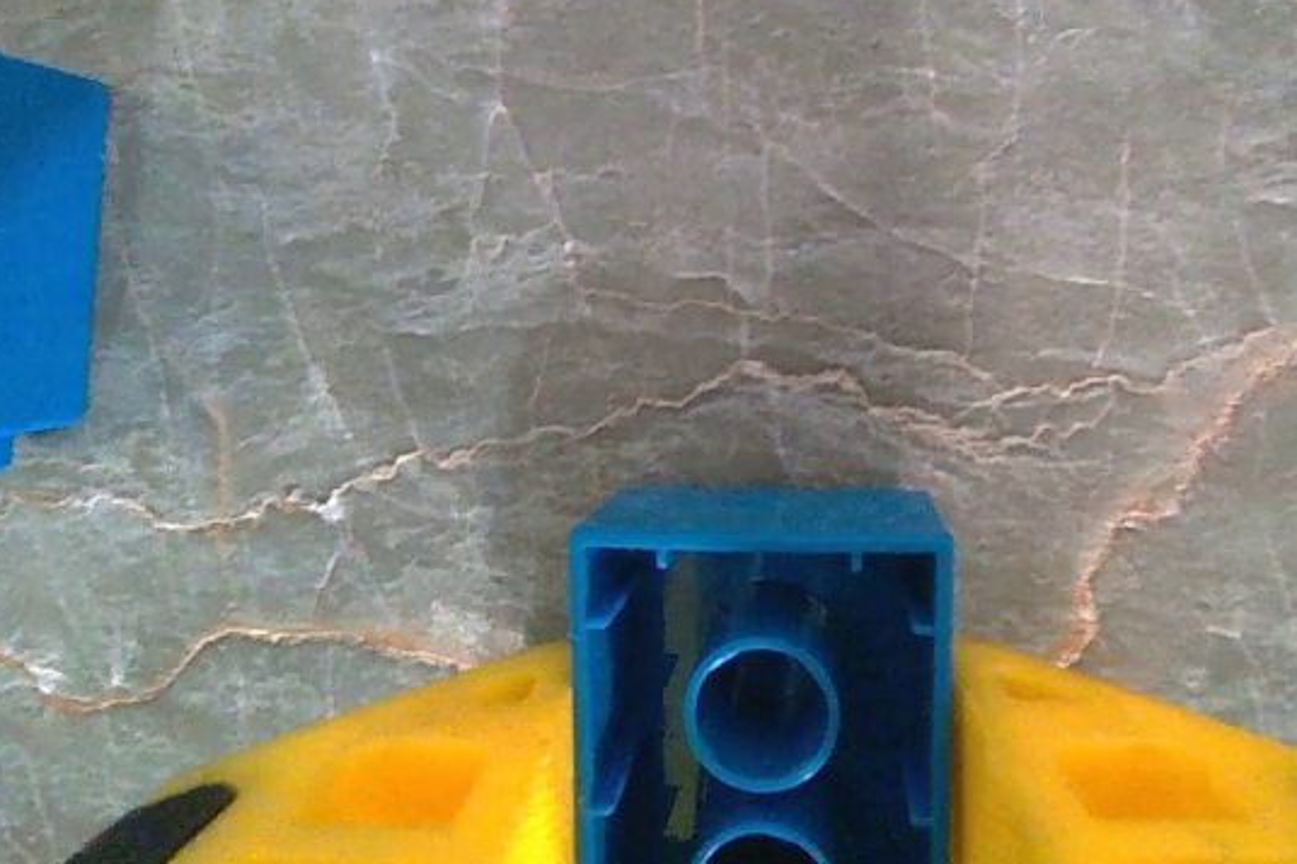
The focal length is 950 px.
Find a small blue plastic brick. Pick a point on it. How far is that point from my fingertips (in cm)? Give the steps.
Where the fingertips would meet: pixel (773, 686), depth ≈ 9.3 cm
Small blue plastic brick: pixel (763, 635), depth ≈ 8.4 cm
Forward = object depth − fingertip depth = 8.4 − 9.3 = -0.9 cm
Right of the fingertips ≈ -0.1 cm
Down from the fingertips ≈ -0.8 cm
Total distance = √(forward² + right² + down²) = √((-0.9)² + (-0.1)² + (-0.8)²) = 1.2 cm
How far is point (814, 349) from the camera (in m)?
0.100
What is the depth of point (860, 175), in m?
0.099
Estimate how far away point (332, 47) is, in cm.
10.3
